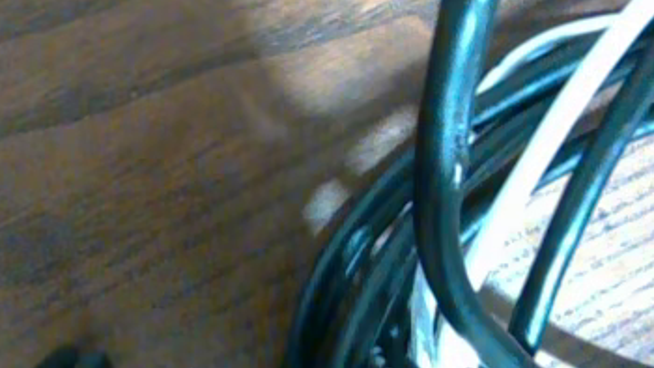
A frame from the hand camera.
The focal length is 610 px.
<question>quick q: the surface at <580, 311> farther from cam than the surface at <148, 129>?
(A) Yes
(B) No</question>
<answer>A</answer>
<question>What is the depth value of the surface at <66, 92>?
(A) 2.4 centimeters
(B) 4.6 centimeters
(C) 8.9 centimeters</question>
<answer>C</answer>
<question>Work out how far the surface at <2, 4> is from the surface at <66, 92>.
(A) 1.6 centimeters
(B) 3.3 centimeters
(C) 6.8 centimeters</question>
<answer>A</answer>
